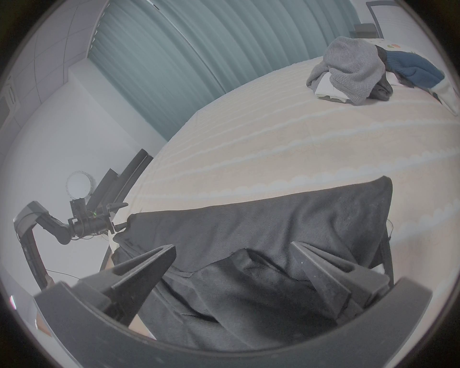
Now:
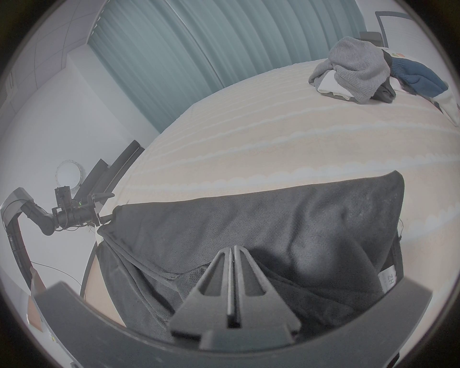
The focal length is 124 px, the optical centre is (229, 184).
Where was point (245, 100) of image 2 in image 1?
[247, 107]
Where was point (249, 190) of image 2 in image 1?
[252, 198]
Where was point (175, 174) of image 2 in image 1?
[185, 183]
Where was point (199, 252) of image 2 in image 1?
[210, 253]
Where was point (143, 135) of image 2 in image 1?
[150, 144]
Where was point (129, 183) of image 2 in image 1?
[141, 192]
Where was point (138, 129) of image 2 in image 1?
[144, 137]
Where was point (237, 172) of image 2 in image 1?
[241, 182]
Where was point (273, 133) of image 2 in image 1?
[273, 142]
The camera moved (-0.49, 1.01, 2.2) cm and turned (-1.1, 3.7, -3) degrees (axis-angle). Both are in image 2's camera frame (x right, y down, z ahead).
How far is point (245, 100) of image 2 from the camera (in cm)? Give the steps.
Same point in image 1: (247, 107)
Lens distortion: too large to triangulate
Depth by eye ≈ 40.6 cm
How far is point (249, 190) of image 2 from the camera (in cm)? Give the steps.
Same point in image 1: (252, 198)
Lens distortion: small
Without the rotation = (252, 198) rotated by (1.1, -3.7, 3) degrees = (243, 196)
Parallax in x = 243 - 249 = -6 px, too small to triangulate
Depth by eye ≈ 15.2 cm
